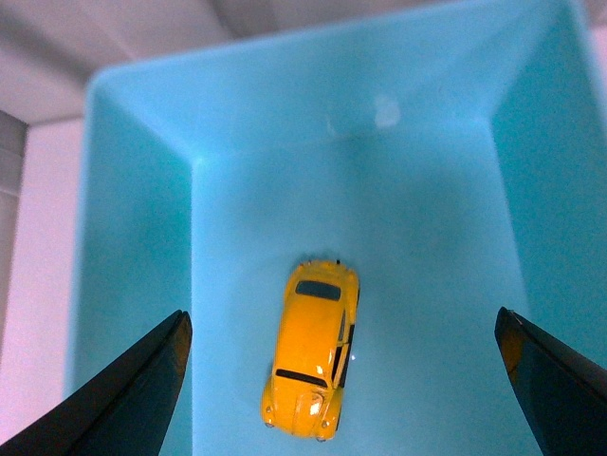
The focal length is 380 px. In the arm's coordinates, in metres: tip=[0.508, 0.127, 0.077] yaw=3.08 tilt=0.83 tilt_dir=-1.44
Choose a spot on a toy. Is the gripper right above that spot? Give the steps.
Toy: at (312, 360)
Spot straight below the gripper: (357, 331)
Gap right in the picture ≈ -0.022 m
Gap up in the picture ≈ -0.016 m
Picture right, in the arm's axes = (cos(yaw), sin(yaw)) = (cos(3.08), sin(3.08)) = (-0.998, 0.062)
Picture up, in the arm's axes = (-sin(yaw), cos(yaw)) = (-0.062, -0.998)
Move = gap right × picture right + gap up × picture up = -0.022 × (-0.998, 0.062) + (-0.016) × (-0.062, -0.998) = (0.023, 0.015) m
Goal = tip + move = (0.508, 0.127) + (0.023, 0.015) = (0.531, 0.142) m
Length of the move = √(0.023² + 0.015²) = 0.027 m
Lined up (within 0.02 m)? 0.027 ≥ 0.02, so no
